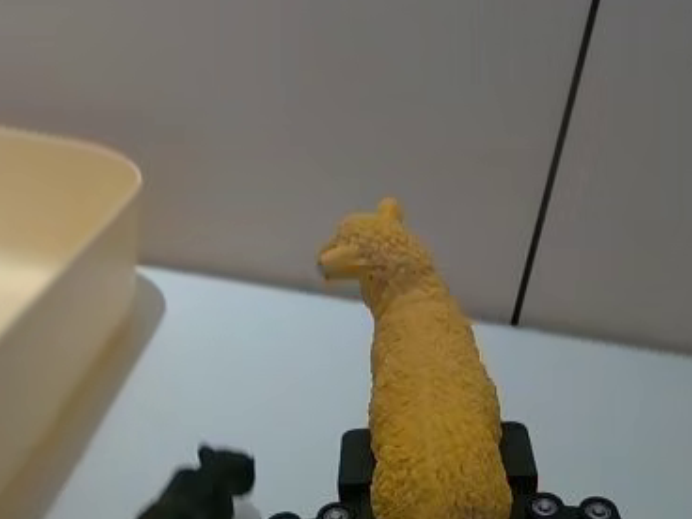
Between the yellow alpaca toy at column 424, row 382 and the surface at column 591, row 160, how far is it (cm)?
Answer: Around 26.8 cm.
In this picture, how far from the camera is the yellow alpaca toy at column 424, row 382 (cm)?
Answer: That's 15.9 cm.
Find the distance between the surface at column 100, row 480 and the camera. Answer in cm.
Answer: Around 29.8 cm.
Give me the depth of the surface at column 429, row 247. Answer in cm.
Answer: Depth: 43.0 cm.
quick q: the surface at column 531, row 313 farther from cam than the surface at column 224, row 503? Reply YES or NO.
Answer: YES
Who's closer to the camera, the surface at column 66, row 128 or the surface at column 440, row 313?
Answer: Pretty sure it's the surface at column 440, row 313.
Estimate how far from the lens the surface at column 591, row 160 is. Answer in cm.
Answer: Close to 38.8 cm.
